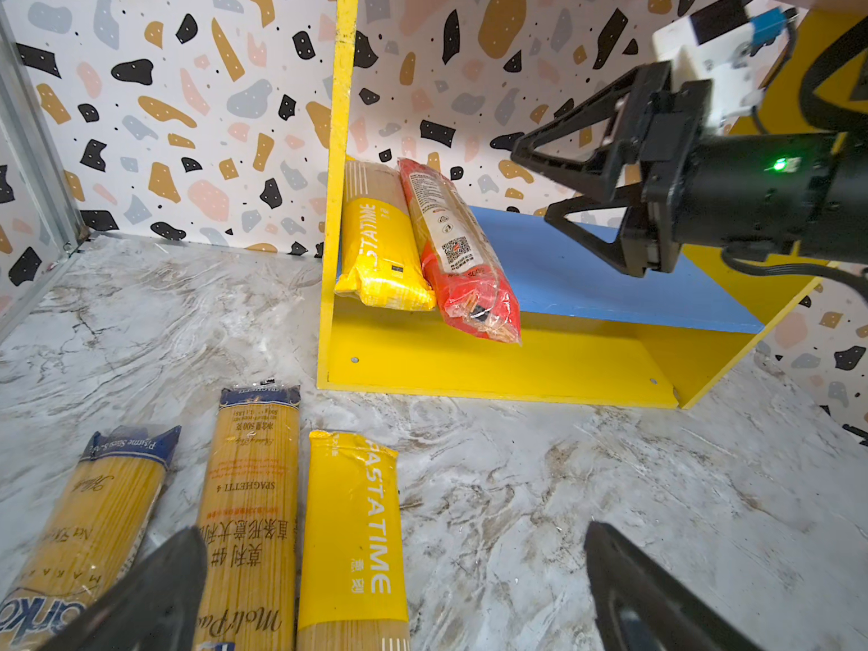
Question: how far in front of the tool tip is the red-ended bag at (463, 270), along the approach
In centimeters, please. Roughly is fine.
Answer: Something like 25 cm.

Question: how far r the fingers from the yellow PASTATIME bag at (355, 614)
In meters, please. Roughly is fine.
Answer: Something like 0.21 m.

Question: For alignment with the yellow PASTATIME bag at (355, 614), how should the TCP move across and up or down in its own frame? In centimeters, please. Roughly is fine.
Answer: Go 3 cm left and 19 cm down.

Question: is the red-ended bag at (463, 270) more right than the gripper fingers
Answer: Yes

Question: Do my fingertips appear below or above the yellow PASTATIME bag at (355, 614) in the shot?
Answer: In the shot, the fingertips are above the yellow PASTATIME bag at (355, 614).

